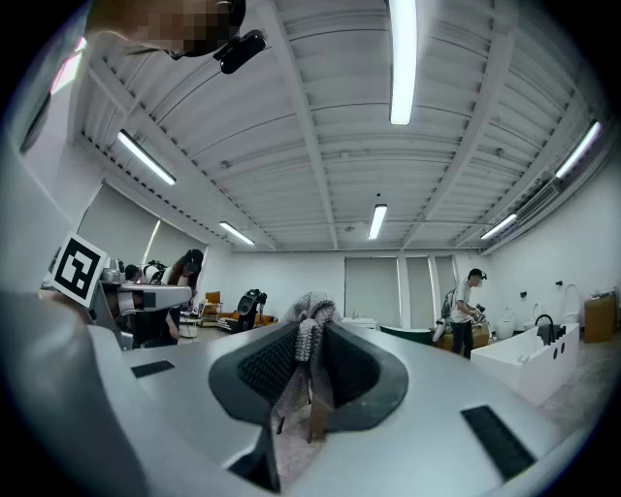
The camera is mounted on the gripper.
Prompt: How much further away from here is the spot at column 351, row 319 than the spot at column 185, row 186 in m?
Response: Roughly 1.15 m farther from the camera.

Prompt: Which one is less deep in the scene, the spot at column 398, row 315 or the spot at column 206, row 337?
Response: Should be the spot at column 206, row 337.

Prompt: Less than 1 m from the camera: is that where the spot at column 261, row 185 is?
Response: No

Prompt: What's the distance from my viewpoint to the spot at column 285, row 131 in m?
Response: Depth: 1.39 m.

